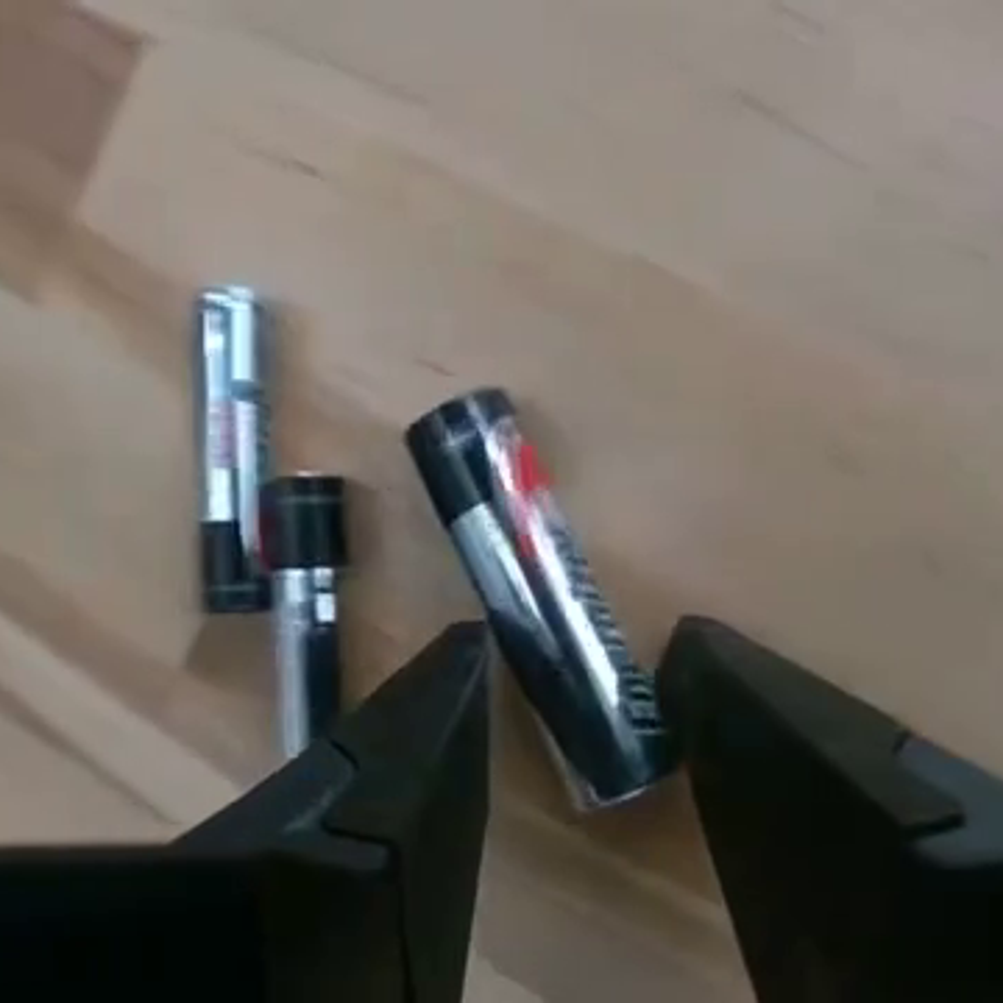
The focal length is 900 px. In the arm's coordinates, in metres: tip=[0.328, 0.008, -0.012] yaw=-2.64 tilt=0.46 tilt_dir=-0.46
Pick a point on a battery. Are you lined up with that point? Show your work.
Battery: pixel (541, 597)
Going straight down, the gripper lands at: (603, 657)
Error right in the picture ≈ -0.006 m
Error up in the picture ≈ 0.007 m
Picture right, in the arm's axes = (cos(yaw), sin(yaw)) = (cos(-2.64), sin(-2.64)) = (-0.877, -0.481)
Picture up, in the arm's axes = (-sin(yaw), cos(yaw)) = (0.481, -0.877)
Move = error right * picture right + error up * picture up = -0.006 * (-0.877, -0.481) + 0.007 * (0.481, -0.877) = (0.009, -0.003) m
Target = tip + move = (0.328, 0.008) + (0.009, -0.003) = (0.337, 0.005) m
Length of the move = sqrt(0.009^2 + (-0.003)^2) = 0.009 m
Lined up (within 0.02 m)? 0.009 < 0.02, so yes
